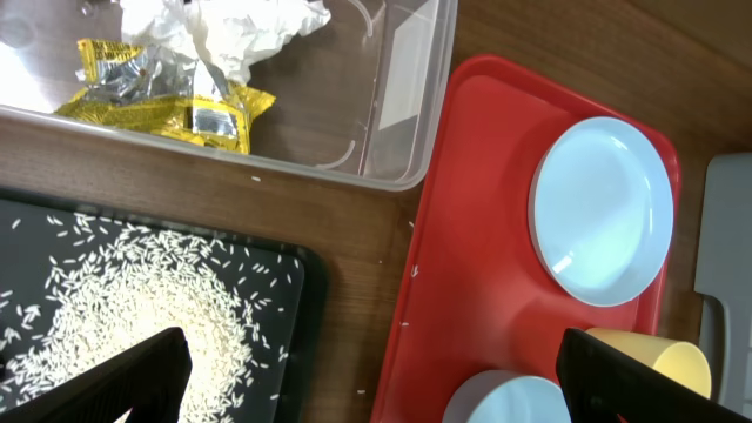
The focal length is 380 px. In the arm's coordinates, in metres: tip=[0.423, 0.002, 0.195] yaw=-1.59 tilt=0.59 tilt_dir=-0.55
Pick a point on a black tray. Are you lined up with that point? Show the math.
Black tray: pixel (29, 242)
Going straight down, the gripper lands at: (288, 267)
Offset right in the image ~ -0.159 m
Offset up in the image ~ 0.019 m
Image right, in the arm's axes = (cos(yaw), sin(yaw)) = (cos(-1.59), sin(-1.59)) = (-0.019, -1.000)
Image up, in the arm's axes = (-sin(yaw), cos(yaw)) = (1.000, -0.019)
Move = offset right * image right + offset up * image up = -0.159 * (-0.019, -1.000) + 0.019 * (1.000, -0.019) = (0.022, 0.159) m
Target = tip + move = (0.423, 0.002) + (0.022, 0.159) = (0.445, 0.161) m
Length of the move = sqrt(0.022**2 + 0.159**2) = 0.161 m
Lined up (within 0.02 m)? 0.161 >= 0.02, so no
